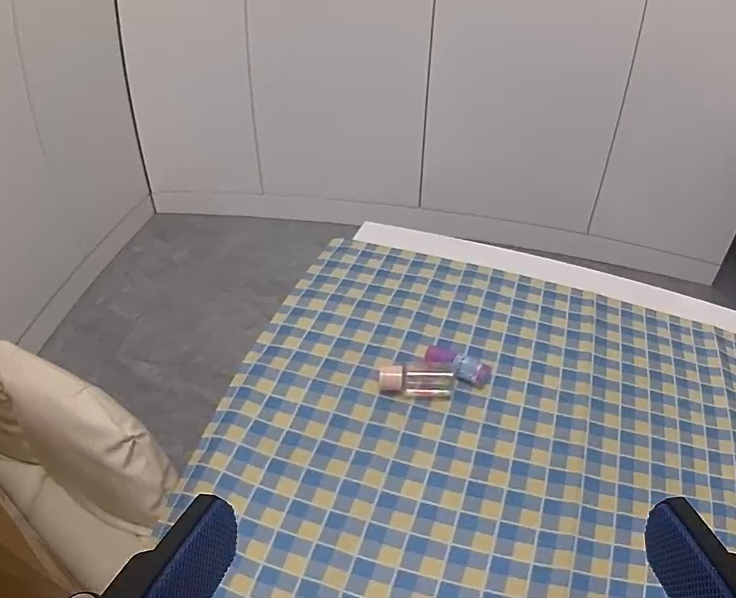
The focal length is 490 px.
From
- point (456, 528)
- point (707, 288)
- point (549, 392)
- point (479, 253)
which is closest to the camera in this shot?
point (456, 528)

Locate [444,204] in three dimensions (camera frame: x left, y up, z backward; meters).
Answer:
(-0.201, 0.258, -1.304)

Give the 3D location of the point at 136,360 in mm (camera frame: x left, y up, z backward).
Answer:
(562, -132, -1088)

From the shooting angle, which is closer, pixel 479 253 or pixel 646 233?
pixel 479 253

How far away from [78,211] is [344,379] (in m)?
1.187

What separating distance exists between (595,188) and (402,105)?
52.8 cm

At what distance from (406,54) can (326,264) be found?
0.754m

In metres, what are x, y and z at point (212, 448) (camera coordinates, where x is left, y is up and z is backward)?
(0.128, -0.115, -0.369)

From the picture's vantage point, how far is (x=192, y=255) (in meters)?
1.381

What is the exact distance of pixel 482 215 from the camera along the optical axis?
1.295 meters

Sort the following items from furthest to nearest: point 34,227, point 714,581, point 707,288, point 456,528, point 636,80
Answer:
1. point 707,288
2. point 34,227
3. point 636,80
4. point 456,528
5. point 714,581

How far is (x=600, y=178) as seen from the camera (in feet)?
3.676

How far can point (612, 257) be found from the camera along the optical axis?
125.7cm

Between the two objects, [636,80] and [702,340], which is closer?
[702,340]

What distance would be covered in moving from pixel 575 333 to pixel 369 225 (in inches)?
10.99

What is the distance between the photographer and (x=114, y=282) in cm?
131.6

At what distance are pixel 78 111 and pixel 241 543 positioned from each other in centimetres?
128.1

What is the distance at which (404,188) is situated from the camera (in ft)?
4.272

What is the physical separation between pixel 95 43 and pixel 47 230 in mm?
525

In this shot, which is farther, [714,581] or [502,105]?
[502,105]

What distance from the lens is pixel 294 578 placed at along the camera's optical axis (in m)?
0.289

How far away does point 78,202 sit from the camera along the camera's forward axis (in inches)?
47.82

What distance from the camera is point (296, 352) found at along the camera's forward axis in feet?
1.462
